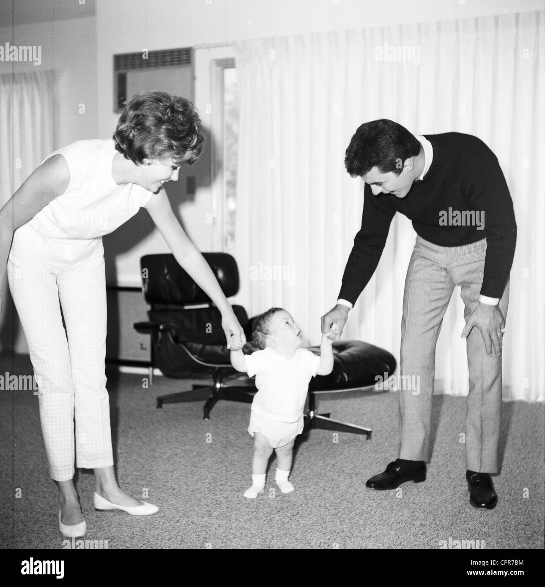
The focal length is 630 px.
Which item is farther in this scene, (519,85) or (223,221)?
(223,221)

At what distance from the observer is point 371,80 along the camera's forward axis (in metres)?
3.32

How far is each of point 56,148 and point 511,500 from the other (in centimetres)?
172

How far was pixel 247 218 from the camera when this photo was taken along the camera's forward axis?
12.0 feet

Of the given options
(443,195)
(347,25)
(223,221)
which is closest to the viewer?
(443,195)

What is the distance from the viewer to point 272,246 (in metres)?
3.57

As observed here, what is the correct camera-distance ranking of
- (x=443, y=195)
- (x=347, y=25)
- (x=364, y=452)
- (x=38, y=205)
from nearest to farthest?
(x=38, y=205) < (x=443, y=195) < (x=364, y=452) < (x=347, y=25)

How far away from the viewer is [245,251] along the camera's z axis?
369cm

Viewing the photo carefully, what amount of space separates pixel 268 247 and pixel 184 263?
171 centimetres

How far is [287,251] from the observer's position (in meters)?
3.52

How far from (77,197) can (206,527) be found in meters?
0.99

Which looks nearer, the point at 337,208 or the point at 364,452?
the point at 364,452

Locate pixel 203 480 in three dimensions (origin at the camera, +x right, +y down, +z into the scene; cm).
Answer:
(-24, 65, 220)

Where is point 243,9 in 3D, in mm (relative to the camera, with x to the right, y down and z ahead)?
(-132, -1288, 2869)

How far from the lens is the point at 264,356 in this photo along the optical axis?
2.04m

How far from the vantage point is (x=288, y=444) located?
2094 millimetres

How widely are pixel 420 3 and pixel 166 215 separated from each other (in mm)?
1183

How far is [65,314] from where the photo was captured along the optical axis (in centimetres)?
175

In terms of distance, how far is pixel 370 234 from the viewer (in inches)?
87.7

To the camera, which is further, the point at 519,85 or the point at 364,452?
the point at 519,85

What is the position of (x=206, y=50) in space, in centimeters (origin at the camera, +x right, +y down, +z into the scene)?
(-30, -111, 288)

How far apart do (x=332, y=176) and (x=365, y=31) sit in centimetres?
76

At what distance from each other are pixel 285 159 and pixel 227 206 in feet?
1.76
